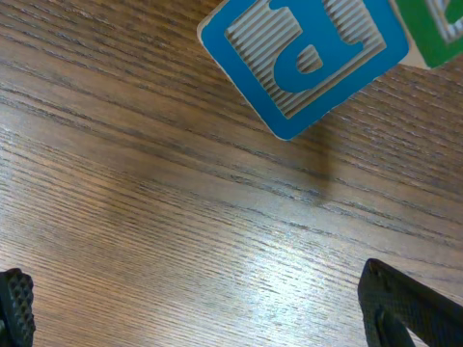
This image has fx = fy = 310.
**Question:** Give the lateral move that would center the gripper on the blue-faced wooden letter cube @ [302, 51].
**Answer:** Right 2.3 cm

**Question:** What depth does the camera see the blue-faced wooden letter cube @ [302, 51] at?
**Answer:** Around 6.0 cm

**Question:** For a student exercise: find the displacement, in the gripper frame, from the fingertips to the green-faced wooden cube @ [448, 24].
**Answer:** Right 4.8 cm, then up 7.2 cm, then back 0.8 cm

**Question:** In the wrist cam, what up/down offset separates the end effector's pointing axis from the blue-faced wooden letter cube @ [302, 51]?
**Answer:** Up 6.7 cm

